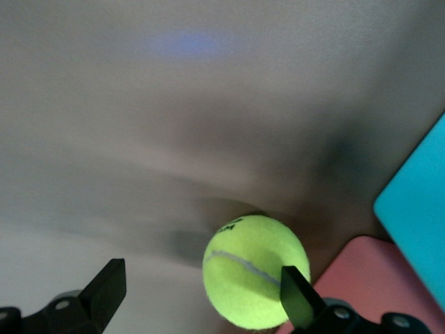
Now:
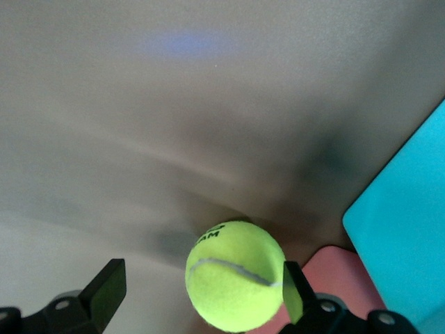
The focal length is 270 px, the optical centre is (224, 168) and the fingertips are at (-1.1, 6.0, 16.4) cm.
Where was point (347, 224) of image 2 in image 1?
[378, 213]
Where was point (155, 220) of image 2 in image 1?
[169, 221]
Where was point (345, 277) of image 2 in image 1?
[382, 268]
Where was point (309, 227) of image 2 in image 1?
[335, 219]
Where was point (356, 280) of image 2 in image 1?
[395, 270]
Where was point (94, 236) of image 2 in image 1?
[111, 241]
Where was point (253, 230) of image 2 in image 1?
[270, 226]
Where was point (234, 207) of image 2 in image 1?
[253, 203]
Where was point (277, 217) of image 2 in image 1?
[299, 211]
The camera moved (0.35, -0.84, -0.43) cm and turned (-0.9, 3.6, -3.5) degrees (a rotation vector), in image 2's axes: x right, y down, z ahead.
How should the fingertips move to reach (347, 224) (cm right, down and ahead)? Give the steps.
Match in image 1: (378, 213)
Lens distortion: small
Without the rotation = (378, 213) rotated by (0.9, -3.6, 3.5) degrees = (353, 216)
Disparity in y = 216 − 224 = -8 px, too small to triangulate
Depth ≈ 18.8 cm
Right of the camera = (x − centre x) × depth / focal length = (347 − 224) × 18.8 / 270 = 8.6 cm
Down from the camera = (y − centre y) × depth / focal length = (224 − 168) × 18.8 / 270 = 3.9 cm
Offset = (right, down, depth) − fingertips = (8.6, 3.9, 18.8) − (-1.1, 6.0, 16.4) = (9.7, -2.1, 2.4) cm
Would the fingertips close on that exact spot? no
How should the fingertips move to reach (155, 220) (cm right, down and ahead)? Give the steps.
Match in image 1: (169, 221)
Lens distortion: too large to triangulate
Depth ≈ 18.7 cm
Right of the camera = (x − centre x) × depth / focal length = (155 − 224) × 18.7 / 270 = -4.8 cm
Down from the camera = (y − centre y) × depth / focal length = (220 − 168) × 18.7 / 270 = 3.6 cm
Offset = (right, down, depth) − fingertips = (-4.8, 3.6, 18.7) − (-1.1, 6.0, 16.4) = (-3.7, -2.4, 2.3) cm
Would the fingertips close on that exact spot? no
